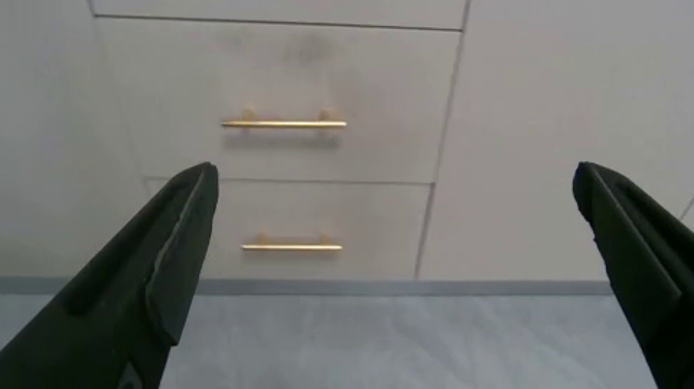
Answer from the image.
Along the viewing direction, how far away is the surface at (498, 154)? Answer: About 61.8 centimeters.
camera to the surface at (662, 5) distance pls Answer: About 49.0 centimeters from the camera.
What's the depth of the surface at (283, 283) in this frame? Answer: 85.9 centimeters.
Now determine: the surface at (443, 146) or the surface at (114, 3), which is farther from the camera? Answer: The farther one is the surface at (443, 146).
